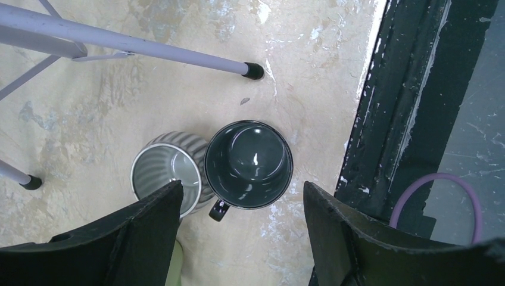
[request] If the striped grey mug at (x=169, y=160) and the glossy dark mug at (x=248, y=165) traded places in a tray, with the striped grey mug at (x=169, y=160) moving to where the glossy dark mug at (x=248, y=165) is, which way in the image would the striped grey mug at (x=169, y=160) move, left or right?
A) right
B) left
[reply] A
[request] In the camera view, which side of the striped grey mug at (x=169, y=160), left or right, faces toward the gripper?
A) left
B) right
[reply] B
